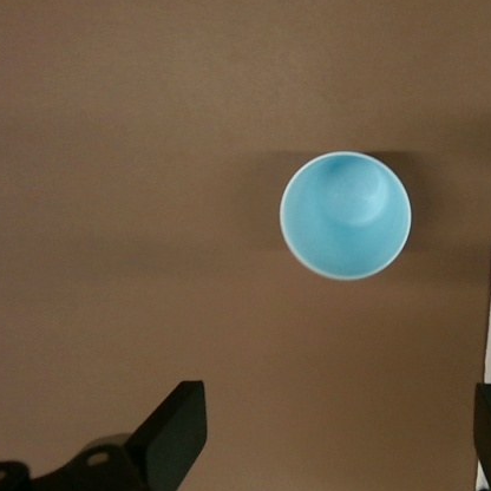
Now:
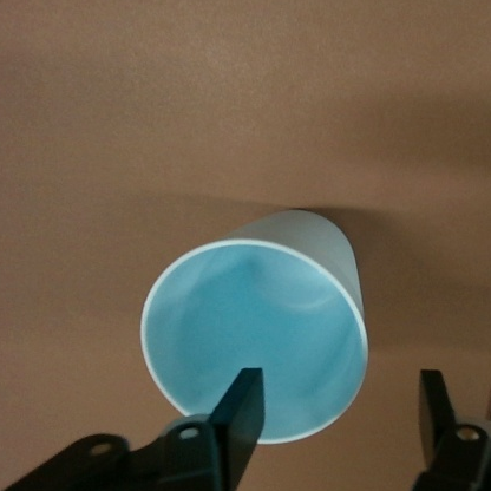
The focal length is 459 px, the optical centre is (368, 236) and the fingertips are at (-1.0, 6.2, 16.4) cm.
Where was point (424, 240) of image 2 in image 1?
[437, 169]
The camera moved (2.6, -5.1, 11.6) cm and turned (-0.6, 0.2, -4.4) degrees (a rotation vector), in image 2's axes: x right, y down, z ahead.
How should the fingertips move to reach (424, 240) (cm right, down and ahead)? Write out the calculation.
In image 1: (437, 169)
Lens distortion: small
Corrected for the turn = (437, 169) rotated by (0.6, -0.2, 4.4) degrees = (441, 170)
Parallax in y = 170 - 240 = -70 px
Pixels from centre = 170 - 236 = -66 px
Depth = (focal length * move down - pixels from centre * move ahead) / parallax = (459 * (-5.1) - (-66) * 11.6) / (-70) = (-2340.9 - (-765.6)) / (-70) = -1575.3 / (-70) = 22.5 cm
Right of the camera = (x - centre x) * depth / focal length = (424 - 368) * 22.5 / 459 = 2.7 cm
Down from the camera = (y - centre y) * depth / focal length = (240 - 236) * 22.5 / 459 = 0.2 cm
Offset = (right, down, depth) - fingertips = (2.7, 0.2, 22.5) - (-1.0, 6.2, 16.4) = (3.7, -6.0, 6.1) cm
Between the fingers? no
